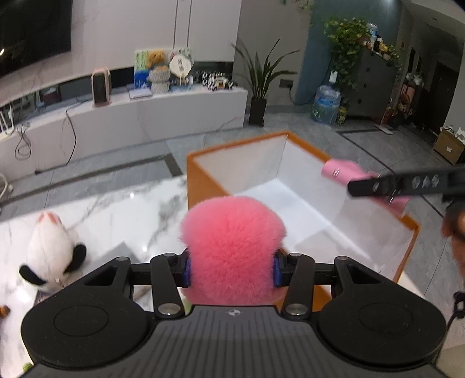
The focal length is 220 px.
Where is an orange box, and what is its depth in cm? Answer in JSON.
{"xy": [276, 169], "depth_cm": 44.2}
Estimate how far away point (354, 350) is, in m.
0.039
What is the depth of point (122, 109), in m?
1.098
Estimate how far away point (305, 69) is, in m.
1.829
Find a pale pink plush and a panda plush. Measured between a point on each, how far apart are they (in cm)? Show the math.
Pale pink plush: at (233, 236), depth ≈ 11.8 cm
Panda plush: at (52, 257), depth ≈ 19.6 cm
Difference across the image ≈ 23.9 cm
Depth difference = 19.6 - 11.8 = 7.8 cm
Total distance = sqrt(difference across the image^2 + depth difference^2) = sqrt(23.9^2 + 7.8^2) = 25.1 cm
